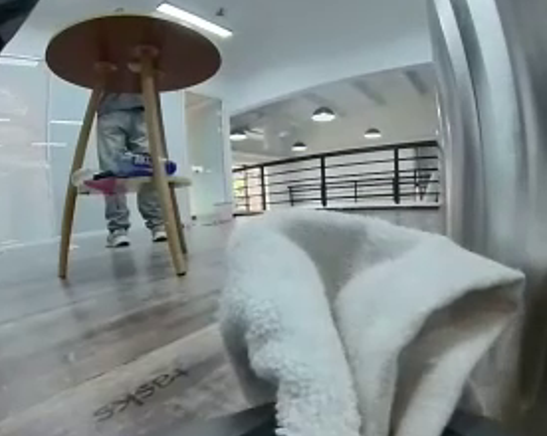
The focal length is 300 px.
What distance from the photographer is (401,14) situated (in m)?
3.817

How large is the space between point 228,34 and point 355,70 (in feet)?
6.660

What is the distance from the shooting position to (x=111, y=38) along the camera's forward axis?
82.7 centimetres

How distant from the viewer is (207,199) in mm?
5976

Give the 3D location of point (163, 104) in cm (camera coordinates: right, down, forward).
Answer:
(-187.7, -190.6, 501.1)

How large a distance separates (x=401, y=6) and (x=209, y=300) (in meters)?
5.032

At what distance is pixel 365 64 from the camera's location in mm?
4299

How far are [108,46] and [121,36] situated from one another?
70 mm

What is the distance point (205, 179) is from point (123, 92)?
4.824 meters

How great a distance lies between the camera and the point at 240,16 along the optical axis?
5001mm

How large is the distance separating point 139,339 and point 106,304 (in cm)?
25.8

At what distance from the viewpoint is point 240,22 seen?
5.166 metres

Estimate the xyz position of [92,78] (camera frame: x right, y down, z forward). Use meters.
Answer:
(-0.677, -0.513, 1.037)

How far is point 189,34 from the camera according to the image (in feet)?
2.852

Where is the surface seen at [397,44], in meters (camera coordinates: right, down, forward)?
(1.706, -2.651, 3.938)

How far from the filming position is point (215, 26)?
4.146m

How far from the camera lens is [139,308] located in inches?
21.69

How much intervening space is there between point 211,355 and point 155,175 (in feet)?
2.167
